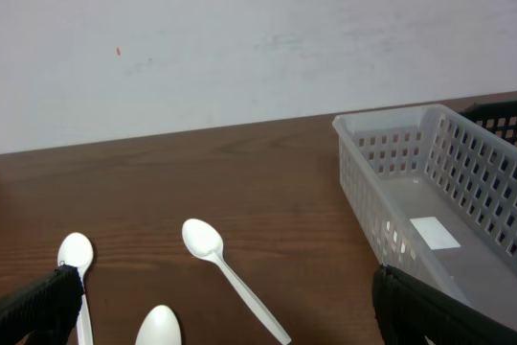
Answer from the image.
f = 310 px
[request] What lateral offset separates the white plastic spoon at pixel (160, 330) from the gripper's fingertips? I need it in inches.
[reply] left by 2 in
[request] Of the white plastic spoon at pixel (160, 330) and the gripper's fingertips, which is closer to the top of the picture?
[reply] the gripper's fingertips
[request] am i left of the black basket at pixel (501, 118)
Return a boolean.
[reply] true
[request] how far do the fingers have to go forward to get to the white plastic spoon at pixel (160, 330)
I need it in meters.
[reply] 0.10 m
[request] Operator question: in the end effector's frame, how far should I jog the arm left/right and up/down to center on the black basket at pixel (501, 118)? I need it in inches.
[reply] right by 13 in / down by 1 in
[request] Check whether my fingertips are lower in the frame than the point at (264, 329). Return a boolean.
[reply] false
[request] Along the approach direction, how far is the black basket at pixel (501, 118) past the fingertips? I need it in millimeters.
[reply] 274 mm
